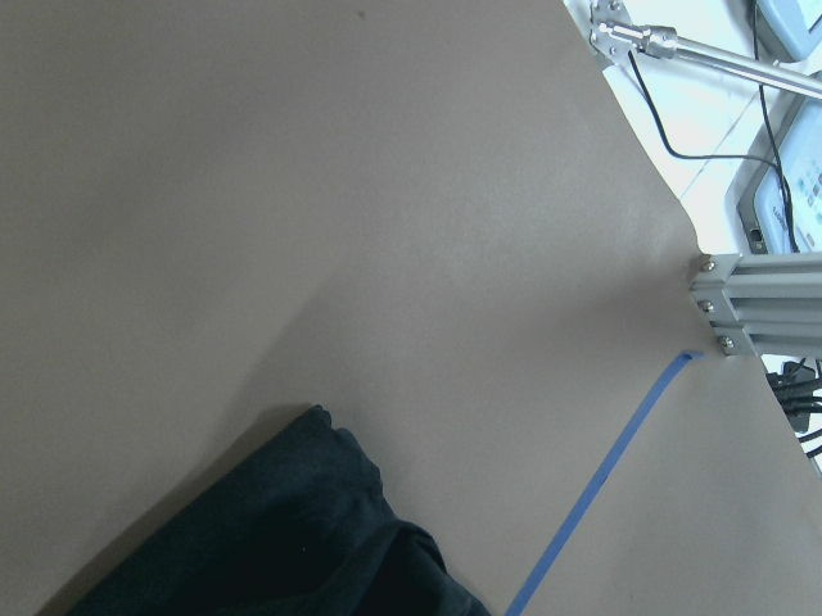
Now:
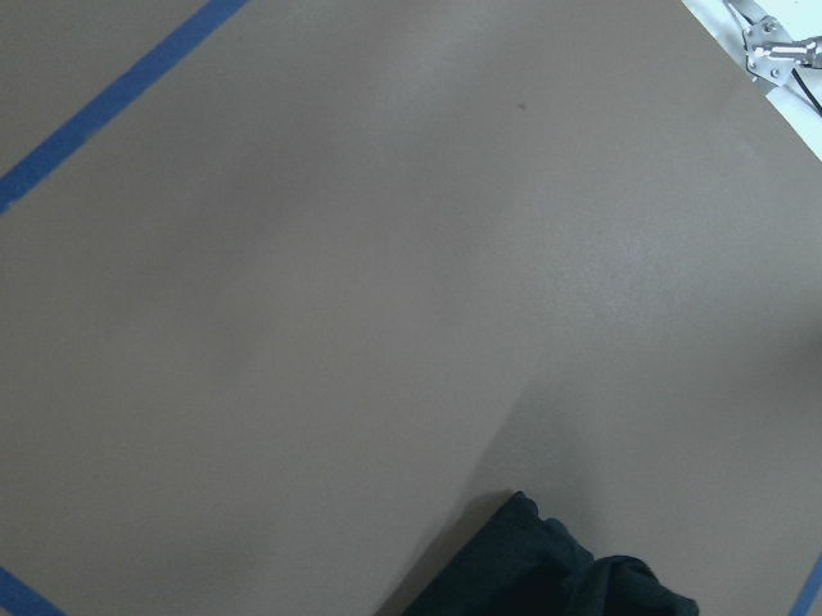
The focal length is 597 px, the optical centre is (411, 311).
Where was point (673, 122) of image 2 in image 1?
[508, 68]
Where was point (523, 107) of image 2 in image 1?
[364, 18]
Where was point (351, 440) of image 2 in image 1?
[135, 336]
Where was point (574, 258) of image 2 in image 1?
[397, 183]
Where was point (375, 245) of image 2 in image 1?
[185, 131]
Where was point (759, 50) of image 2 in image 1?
[603, 26]
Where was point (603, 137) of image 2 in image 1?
[440, 68]
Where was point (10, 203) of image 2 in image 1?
out of view
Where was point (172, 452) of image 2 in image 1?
out of view
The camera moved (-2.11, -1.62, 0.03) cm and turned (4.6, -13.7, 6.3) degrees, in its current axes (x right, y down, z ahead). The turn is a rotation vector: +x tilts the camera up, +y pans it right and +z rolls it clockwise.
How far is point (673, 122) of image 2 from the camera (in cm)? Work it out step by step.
Match in image 1: (508, 68)
Lens distortion: small
With the camera's turn undone = (508, 68) rotated by (-4.6, 13.7, -6.3) degrees = (631, 91)
Parallax in x = 631 − 673 = -42 px
Pixels from centre = 631 − 411 = 220 px
Depth = (focal length × move right − pixels from centre × move ahead) ÷ parallax = (597 × (-2.11) − 220 × 0.03) ÷ (-42) = (-1259.67 − 6.6) ÷ (-42) = -1266.27 ÷ (-42) = 30.1 cm
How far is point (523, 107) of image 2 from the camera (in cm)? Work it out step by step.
Match in image 1: (364, 18)
Lens distortion: small
With the camera's turn undone = (364, 18) rotated by (-4.6, 13.7, -6.3) degrees = (478, 73)
Parallax in x = 478 − 523 = -45 px
Pixels from centre = 478 − 411 = 67 px
Depth = (focal length × move right − pixels from centre × move ahead) ÷ parallax = (597 × (-2.11) − 67 × 0.03) ÷ (-45) = (-1259.67 − 2.01) ÷ (-45) = -1261.68 ÷ (-45) = 28.0 cm
